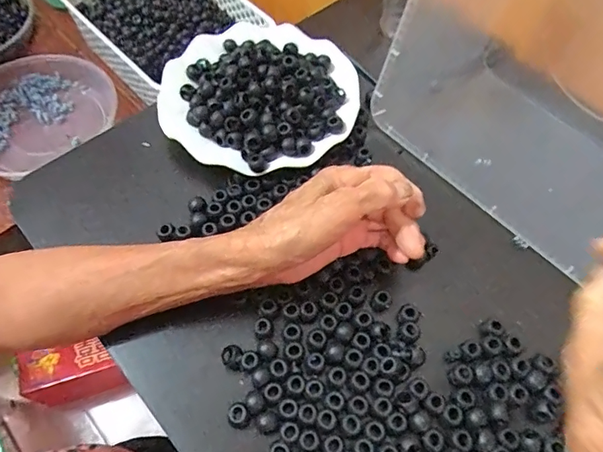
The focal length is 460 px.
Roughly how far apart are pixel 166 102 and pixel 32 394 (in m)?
0.81

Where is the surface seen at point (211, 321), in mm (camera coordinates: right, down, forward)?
(-68, 73, 352)

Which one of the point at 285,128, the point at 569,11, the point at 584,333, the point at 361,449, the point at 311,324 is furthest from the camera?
the point at 569,11

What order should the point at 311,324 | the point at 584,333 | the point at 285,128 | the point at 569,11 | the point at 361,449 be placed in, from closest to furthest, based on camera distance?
the point at 584,333
the point at 361,449
the point at 311,324
the point at 285,128
the point at 569,11

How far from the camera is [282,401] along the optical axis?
1.020 feet

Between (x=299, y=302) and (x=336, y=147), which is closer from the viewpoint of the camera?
(x=299, y=302)

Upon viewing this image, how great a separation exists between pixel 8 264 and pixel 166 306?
0.11 m

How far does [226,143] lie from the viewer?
0.41m

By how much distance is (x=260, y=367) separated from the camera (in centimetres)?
32.3

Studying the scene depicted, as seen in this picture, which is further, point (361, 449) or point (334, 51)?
point (334, 51)

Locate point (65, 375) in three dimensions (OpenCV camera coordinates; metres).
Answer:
(-0.479, 0.303, 0.937)

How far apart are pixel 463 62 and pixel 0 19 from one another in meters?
0.86

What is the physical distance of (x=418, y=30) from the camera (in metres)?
0.38

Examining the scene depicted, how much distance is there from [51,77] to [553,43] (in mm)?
727

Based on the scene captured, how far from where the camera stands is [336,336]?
33.4 cm

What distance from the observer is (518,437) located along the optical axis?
305 mm

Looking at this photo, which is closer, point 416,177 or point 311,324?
point 311,324

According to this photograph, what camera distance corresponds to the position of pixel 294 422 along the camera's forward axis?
305mm

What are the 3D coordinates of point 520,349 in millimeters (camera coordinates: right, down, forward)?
(159, 90, 336)

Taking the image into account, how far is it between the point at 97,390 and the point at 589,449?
105.5 centimetres

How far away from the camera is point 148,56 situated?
2.167 feet

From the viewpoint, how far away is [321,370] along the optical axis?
32.4cm

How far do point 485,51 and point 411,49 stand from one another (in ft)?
0.40
